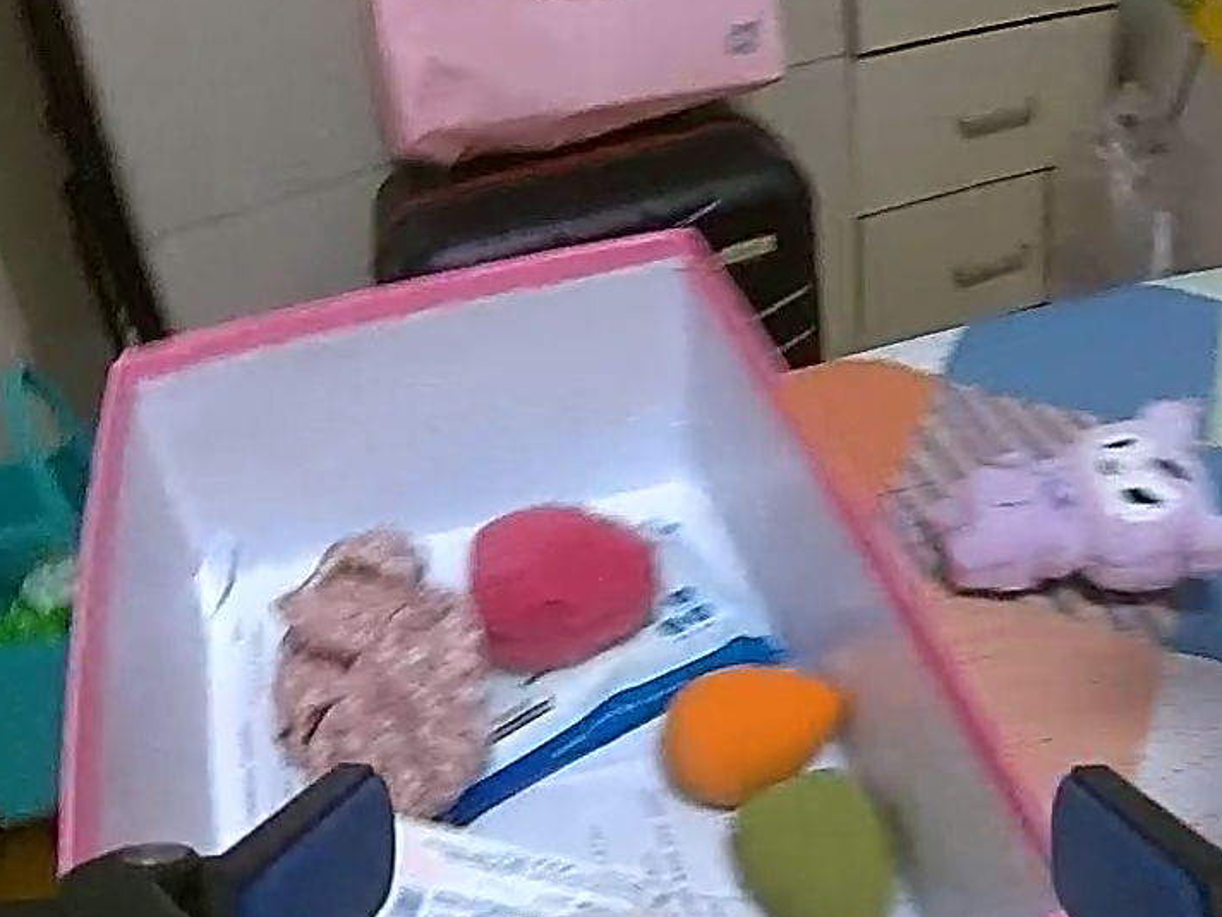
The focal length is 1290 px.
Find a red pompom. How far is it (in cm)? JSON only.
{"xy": [556, 577], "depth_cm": 38.0}
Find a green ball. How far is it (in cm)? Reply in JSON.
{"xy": [814, 849], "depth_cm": 32.9}
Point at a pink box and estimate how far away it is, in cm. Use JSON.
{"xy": [575, 375], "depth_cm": 44.8}
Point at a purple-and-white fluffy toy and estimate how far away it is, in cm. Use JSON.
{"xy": [1128, 516], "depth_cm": 41.5}
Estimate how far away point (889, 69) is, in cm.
123.3
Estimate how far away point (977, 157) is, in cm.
134.4
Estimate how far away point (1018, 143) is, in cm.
135.5
